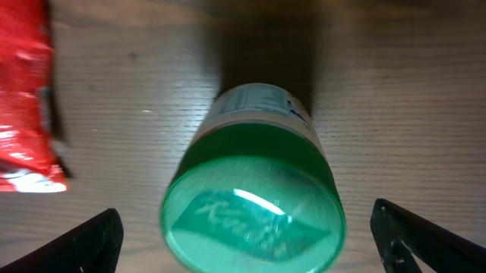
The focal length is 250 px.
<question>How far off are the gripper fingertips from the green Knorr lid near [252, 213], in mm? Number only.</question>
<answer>18</answer>
